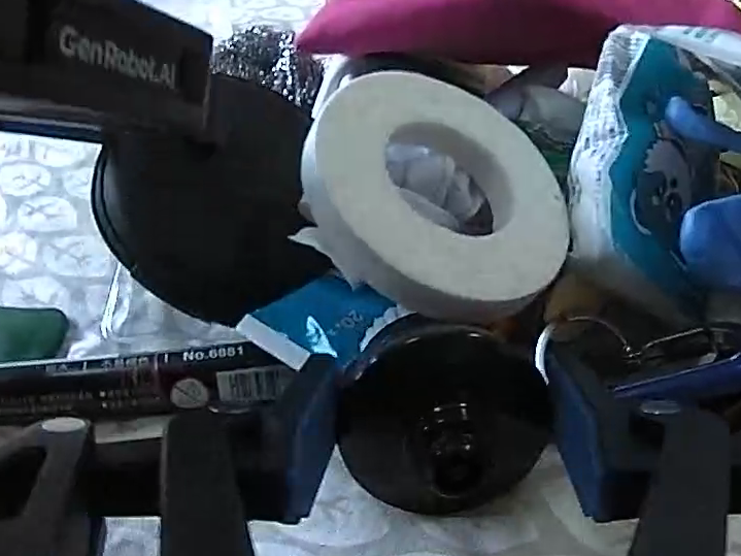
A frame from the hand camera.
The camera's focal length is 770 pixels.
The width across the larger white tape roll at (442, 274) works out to 5.1 centimeters.
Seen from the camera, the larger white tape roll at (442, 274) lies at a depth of 12.4 centimeters.
